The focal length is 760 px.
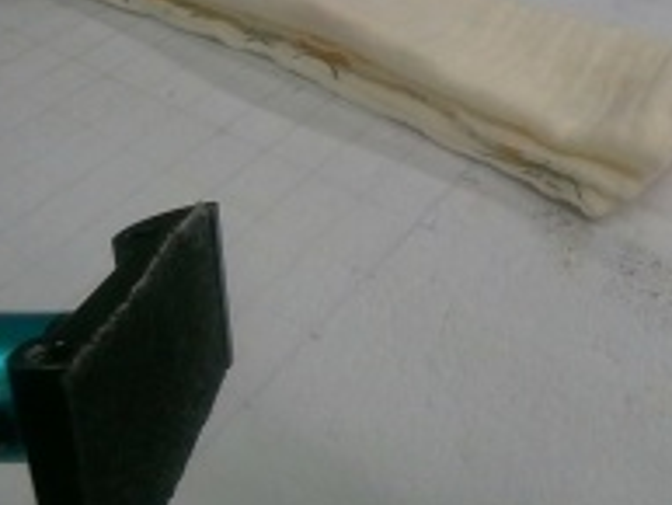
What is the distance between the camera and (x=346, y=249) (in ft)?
0.695

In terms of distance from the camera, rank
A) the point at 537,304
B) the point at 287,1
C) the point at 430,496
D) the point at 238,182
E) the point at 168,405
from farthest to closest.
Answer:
the point at 287,1 > the point at 238,182 > the point at 537,304 > the point at 430,496 > the point at 168,405

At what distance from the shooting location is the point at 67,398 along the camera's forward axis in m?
0.067

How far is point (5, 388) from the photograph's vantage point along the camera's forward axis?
76 millimetres

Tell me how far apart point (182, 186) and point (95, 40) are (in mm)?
100

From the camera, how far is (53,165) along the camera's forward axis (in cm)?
24.8

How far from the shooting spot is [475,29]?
0.245 m

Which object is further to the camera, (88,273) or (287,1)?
(287,1)

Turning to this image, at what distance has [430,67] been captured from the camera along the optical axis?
231mm

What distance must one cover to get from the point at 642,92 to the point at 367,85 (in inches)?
3.51

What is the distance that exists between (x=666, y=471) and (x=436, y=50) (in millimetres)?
141

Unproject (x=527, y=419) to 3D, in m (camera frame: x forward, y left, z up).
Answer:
(0.170, -0.044, -0.038)

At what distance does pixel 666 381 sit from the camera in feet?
0.567

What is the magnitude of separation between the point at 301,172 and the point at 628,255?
3.96 inches

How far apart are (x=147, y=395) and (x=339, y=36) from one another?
0.191 meters

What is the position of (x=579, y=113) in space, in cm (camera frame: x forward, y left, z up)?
(21.3, -7.1, 4.1)

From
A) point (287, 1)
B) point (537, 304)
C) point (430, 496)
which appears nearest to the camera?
point (430, 496)

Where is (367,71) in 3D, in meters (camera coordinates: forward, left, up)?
(0.250, -0.011, 0.060)

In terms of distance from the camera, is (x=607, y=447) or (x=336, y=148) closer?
(x=607, y=447)

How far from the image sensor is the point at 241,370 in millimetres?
187

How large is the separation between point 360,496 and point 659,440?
6.7 cm

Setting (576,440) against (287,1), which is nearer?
(576,440)

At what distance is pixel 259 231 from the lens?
219mm
